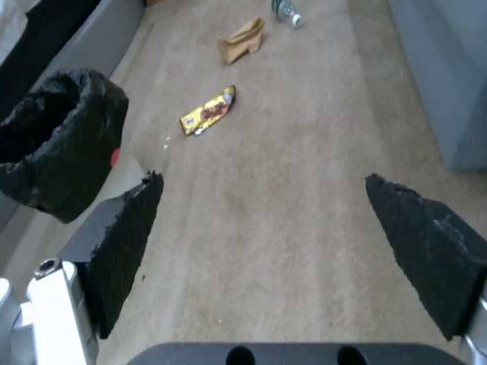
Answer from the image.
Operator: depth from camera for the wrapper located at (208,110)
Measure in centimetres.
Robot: 81.2
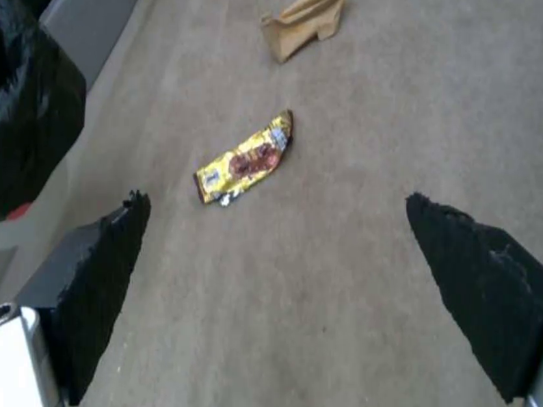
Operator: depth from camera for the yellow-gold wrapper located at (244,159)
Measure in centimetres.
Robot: 58.3
